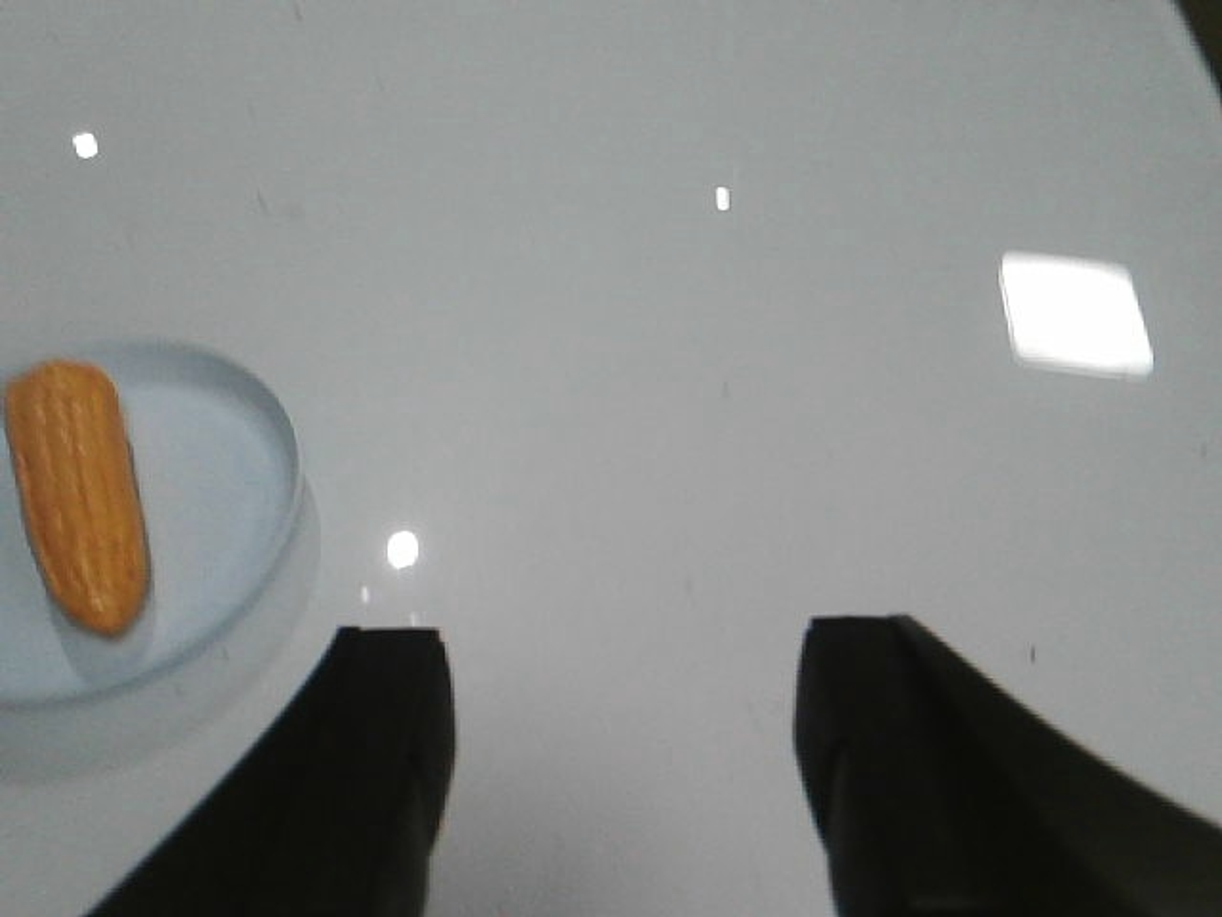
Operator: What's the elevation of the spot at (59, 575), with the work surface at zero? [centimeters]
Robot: about 2.9 centimeters
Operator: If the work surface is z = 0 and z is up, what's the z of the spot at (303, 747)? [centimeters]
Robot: about 28.3 centimeters
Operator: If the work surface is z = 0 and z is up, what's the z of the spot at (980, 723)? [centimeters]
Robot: about 28.8 centimeters
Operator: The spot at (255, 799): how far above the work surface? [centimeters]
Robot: about 28.8 centimeters
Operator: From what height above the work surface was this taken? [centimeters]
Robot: about 37.2 centimeters
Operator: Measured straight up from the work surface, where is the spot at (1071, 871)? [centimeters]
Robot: about 29.9 centimeters
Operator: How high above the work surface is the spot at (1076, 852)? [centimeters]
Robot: about 29.9 centimeters
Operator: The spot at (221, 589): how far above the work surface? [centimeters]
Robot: about 0.0 centimeters
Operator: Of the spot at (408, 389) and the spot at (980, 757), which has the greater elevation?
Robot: the spot at (980, 757)
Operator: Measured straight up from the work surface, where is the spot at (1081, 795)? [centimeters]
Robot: about 29.5 centimeters
